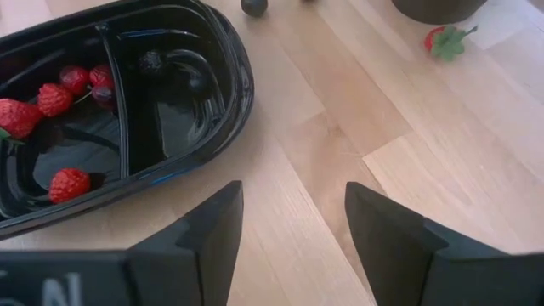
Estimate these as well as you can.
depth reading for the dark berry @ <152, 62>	23 centimetres.
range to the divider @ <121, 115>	19 centimetres.
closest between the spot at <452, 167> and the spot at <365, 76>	The spot at <452, 167>.
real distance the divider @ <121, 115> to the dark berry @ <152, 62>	6 centimetres.
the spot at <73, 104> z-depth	24 centimetres.
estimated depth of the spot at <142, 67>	23 centimetres.
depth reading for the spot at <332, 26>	26 centimetres.
